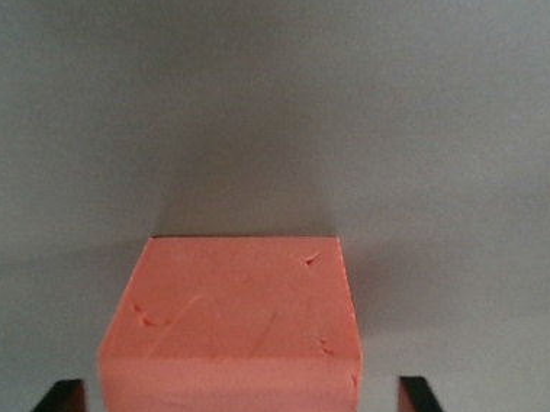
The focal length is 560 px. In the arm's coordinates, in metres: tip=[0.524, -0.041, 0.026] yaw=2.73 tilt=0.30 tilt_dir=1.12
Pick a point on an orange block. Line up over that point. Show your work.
Orange block: pixel (232, 359)
Where the gripper would land: (242, 390)
Offset right in the picture ≈ 0.000 m
Offset up in the picture ≈ 0.030 m
Picture right, in the arm's axes = (cos(yaw), sin(yaw)) = (cos(2.73), sin(2.73)) = (-0.916, 0.400)
Picture up, in the arm's axes = (-sin(yaw), cos(yaw)) = (-0.400, -0.916)
Move = offset right * picture right + offset up * picture up = 0.000 * (-0.916, 0.400) + 0.030 * (-0.400, -0.916) = (-0.012, -0.027) m
Target = tip + move = (0.524, -0.041) + (-0.012, -0.027) = (0.512, -0.068) m
Length of the move = sqrt((-0.012)^2 + (-0.027)^2) = 0.030 m
Already lined up (within 0.02 m)? 0.030 >= 0.02, so no
